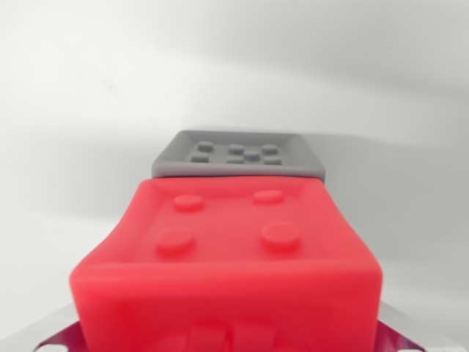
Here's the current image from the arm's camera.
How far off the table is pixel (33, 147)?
Its height is 0.0 cm.
